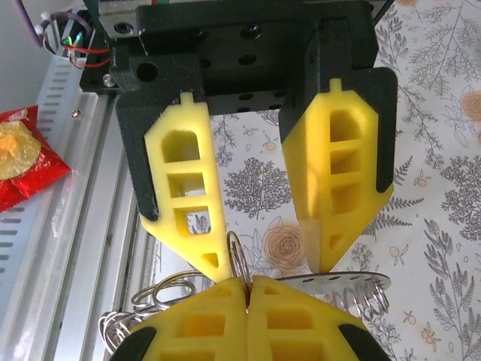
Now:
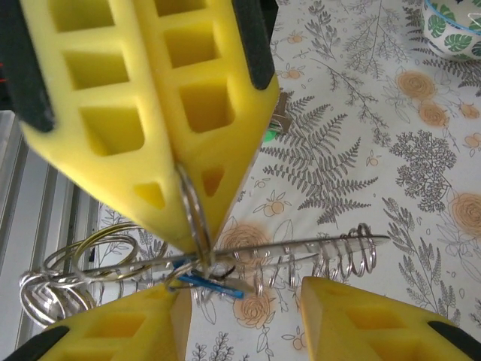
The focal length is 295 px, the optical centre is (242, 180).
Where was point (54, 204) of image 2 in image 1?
[126, 182]
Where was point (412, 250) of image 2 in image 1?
[446, 274]
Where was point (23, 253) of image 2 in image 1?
[100, 221]
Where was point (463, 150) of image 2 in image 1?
out of view
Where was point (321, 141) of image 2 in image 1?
hidden
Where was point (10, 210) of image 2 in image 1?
[91, 183]
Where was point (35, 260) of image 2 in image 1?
[109, 228]
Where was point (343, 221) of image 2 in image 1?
[382, 236]
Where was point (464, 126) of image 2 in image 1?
out of view
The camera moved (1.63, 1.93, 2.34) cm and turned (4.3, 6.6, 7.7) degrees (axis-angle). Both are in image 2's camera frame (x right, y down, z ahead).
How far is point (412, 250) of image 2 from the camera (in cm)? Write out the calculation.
Match in image 1: (446, 274)
Lens distortion: small
With the camera's turn undone = (446, 274) rotated by (-4.3, -6.6, -7.7) degrees = (415, 266)
Shift in y = 266 - 250 = 16 px
Pixels from centre = 266 - 180 = 86 px
Depth = (focal length · move down - pixels from centre · move ahead) / shift = (295 · 1.93 - 86 · 2.34) / 16 = (569.35 - 201.24) / 16 = 368.11 / 16 = 23.0 cm
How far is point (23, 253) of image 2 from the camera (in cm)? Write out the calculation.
Match in image 1: (100, 221)
Lens distortion: small
With the camera's turn undone = (100, 221) rotated by (-4.3, -6.6, -7.7) degrees = (62, 270)
Shift in x = 62 - 23 = 39 px
Pixels from centre = 62 - 242 = -180 px
Depth = (focal length · move right - pixels from centre · move ahead) / shift = (295 · 1.63 - (-180) · 2.34) / 39 = (480.85 - (-421.2)) / 39 = 902.05 / 39 = 23.1 cm
